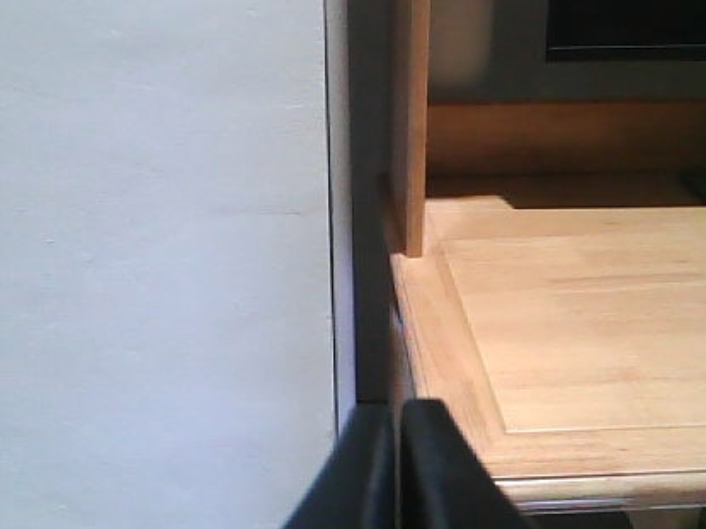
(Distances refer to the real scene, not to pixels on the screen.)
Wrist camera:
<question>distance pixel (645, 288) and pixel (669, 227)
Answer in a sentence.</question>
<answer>I'd say 148 mm.</answer>
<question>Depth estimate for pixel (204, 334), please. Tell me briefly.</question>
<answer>About 754 mm.</answer>
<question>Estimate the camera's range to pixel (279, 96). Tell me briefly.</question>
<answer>Somewhere near 669 mm.</answer>
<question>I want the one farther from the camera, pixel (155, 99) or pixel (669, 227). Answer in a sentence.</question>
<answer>Pixel (669, 227) is the farther one.</answer>
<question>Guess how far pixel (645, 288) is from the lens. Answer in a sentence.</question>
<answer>It's 668 mm away.</answer>
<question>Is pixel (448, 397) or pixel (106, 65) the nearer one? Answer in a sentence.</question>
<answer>Pixel (448, 397) is closest.</answer>
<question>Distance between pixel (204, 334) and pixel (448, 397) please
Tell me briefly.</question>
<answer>roughly 293 mm</answer>
